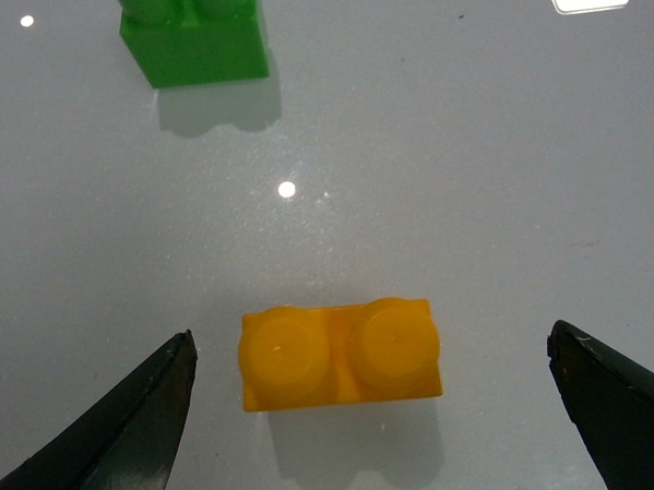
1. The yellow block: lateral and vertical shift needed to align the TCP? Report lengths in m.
0.002 m left, 0.032 m down
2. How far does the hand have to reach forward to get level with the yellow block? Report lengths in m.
0.022 m
